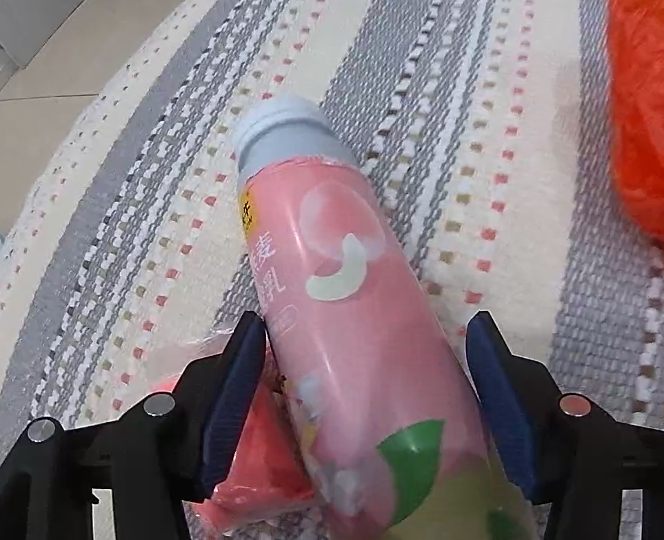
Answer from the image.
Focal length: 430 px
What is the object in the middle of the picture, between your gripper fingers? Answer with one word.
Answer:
Bottle
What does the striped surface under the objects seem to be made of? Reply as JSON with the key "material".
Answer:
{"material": "woven fabric"}
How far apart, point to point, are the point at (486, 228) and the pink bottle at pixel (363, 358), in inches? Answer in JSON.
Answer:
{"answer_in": 3.2}
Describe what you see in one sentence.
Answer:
A pink bottle with a pale cap lies on a striped woven cloth between the dark gripper fingers, with a small red-pink packet beside it and something bright orange-red at the right edge.
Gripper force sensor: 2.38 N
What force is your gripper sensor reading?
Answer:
The gripper force sensor reads 2.38 N.
